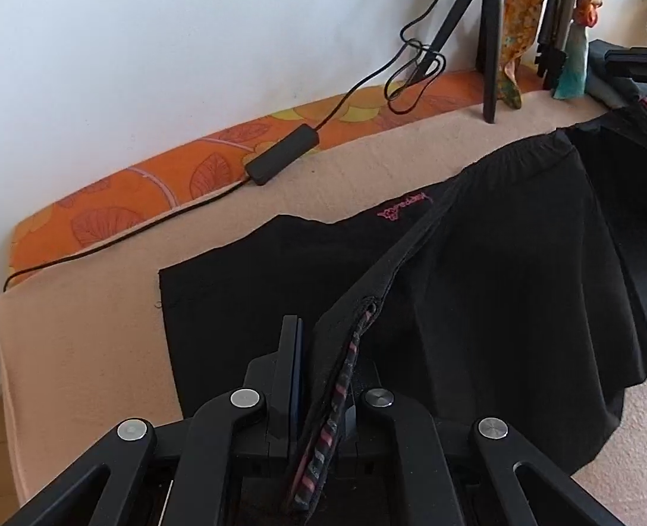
Operator: Tell me how far into the scene pixel (68, 323) sits, measured from the camera.
A: 222 millimetres
B: 714 millimetres
C: 484 millimetres
D: 328 millimetres
Robot: A
Operator: Which is further off, pixel (43, 434) or pixel (85, 306)?
A: pixel (43, 434)
B: pixel (85, 306)
Robot: B
Operator: distance pixel (68, 323) and pixel (251, 6)
A: 145 millimetres
B: 300 millimetres
Robot: B
Operator: what's the real distance pixel (60, 381) to pixel (43, 434)
A: 81 millimetres
B: 43 millimetres
C: 286 millimetres
D: 153 millimetres
Robot: B
Operator: Give me the range from the camera to pixel (210, 276).
A: 343 millimetres
B: 240 millimetres
Robot: B
Operator: Camera-to-pixel (251, 6) range?
A: 28 millimetres
B: 59 millimetres
C: 250 millimetres
D: 121 millimetres
Robot: C
